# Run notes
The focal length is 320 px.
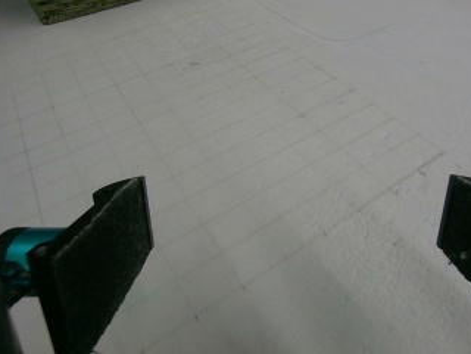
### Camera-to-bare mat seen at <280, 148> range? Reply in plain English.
Somewhere near 19.7 cm.

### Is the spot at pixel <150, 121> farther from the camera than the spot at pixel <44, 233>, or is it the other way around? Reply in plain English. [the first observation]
The spot at pixel <150, 121> is farther.

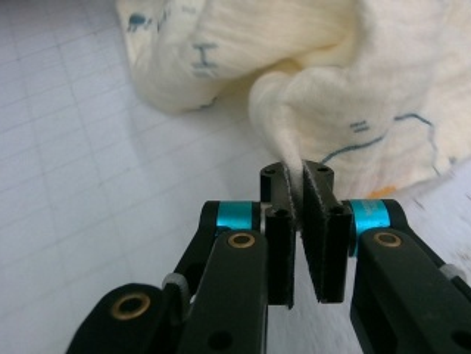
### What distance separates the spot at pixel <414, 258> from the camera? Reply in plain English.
Roughly 6.0 cm from the viewpoint.

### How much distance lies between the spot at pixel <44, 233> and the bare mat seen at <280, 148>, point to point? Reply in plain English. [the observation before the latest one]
They're about 14.5 cm apart.

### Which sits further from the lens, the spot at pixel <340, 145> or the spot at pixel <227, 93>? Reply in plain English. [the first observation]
The spot at pixel <227, 93> is more distant.

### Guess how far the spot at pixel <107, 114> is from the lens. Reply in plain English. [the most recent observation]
It's 17.8 cm away.

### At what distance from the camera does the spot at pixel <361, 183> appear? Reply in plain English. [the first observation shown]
Estimated at 17.3 cm.

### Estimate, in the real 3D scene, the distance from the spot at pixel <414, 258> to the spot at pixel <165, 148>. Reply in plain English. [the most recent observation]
About 12.7 cm apart.

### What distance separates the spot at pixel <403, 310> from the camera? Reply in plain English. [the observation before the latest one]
It's roughly 12.8 cm from the lens.

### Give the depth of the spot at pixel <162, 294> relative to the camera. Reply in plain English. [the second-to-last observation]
I'd estimate 14.5 cm.

